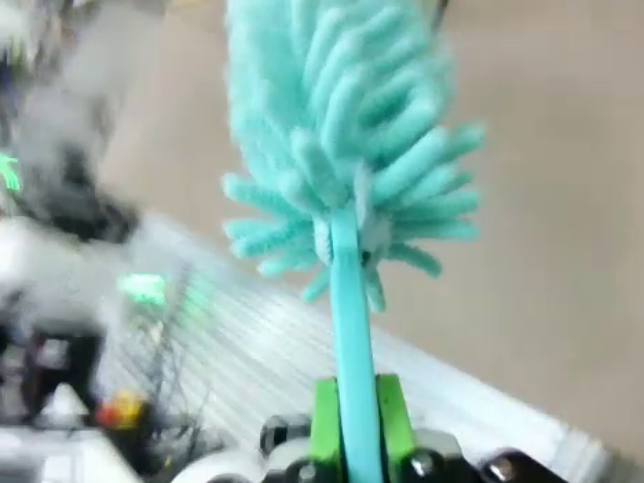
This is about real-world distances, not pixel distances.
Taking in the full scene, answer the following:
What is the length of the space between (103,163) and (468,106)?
2.773 feet

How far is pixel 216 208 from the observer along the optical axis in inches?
29.37

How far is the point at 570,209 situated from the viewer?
425 mm

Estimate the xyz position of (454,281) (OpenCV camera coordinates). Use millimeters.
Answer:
(134, 40, 487)

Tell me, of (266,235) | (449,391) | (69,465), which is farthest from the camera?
(69,465)

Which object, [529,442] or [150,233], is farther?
[150,233]

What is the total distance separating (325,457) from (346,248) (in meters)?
0.06

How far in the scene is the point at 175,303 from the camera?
999 mm

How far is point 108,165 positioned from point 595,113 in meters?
0.96

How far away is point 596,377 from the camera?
380 mm

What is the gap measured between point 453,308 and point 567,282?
119 millimetres

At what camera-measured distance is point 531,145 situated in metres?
0.46

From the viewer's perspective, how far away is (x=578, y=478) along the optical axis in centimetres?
47.6

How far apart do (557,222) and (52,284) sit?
2.778 feet

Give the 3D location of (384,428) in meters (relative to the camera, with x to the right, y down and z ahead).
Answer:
(0.015, 0.045, 0.114)

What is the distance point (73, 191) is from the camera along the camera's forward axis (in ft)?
7.54

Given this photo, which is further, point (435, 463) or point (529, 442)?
point (529, 442)

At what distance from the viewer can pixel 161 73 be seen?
96.6 centimetres

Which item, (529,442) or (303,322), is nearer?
(529,442)

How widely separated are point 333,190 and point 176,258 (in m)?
0.95

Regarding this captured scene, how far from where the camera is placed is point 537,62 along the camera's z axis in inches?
18.52

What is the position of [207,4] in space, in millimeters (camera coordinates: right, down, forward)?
(-239, -485, 919)

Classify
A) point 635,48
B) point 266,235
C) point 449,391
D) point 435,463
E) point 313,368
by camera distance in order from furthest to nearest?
1. point 313,368
2. point 449,391
3. point 635,48
4. point 266,235
5. point 435,463
